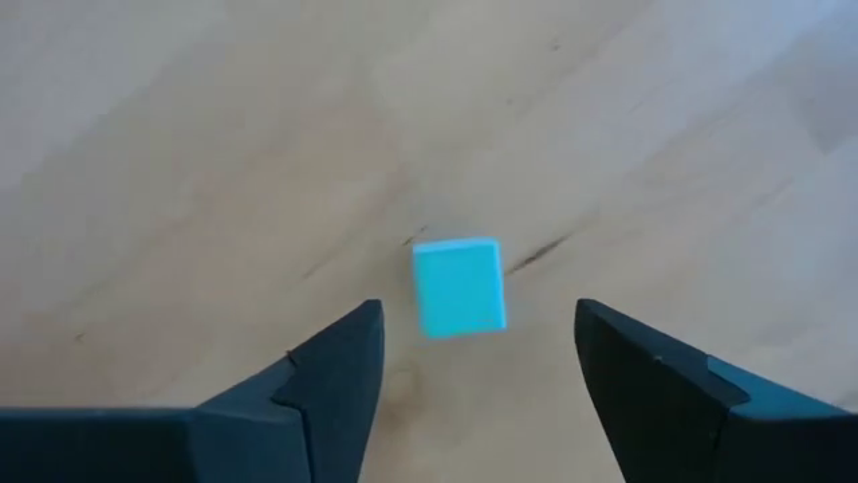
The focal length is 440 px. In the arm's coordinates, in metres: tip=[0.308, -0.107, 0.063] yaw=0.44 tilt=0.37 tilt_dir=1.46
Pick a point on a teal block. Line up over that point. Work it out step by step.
Teal block: pixel (457, 263)
Going straight down, the gripper lands at: (439, 297)
Gap right in the image ~ 0.006 m
Gap up in the image ~ 0.013 m
Image right, in the arm's axes = (cos(yaw), sin(yaw)) = (cos(0.44), sin(0.44)) = (0.905, 0.426)
Image up, in the arm's axes = (-sin(yaw), cos(yaw)) = (-0.426, 0.905)
Move = gap right * image right + gap up * image up = 0.006 * (0.905, 0.426) + 0.013 * (-0.426, 0.905) = (0.000, 0.014) m
Goal = tip + move = (0.308, -0.107) + (0.000, 0.014) = (0.308, -0.093) m
Length of the move = sqrt(0.000**2 + 0.014**2) = 0.014 m
Lined up already (within 0.02 m)? 0.014 < 0.02, so yes
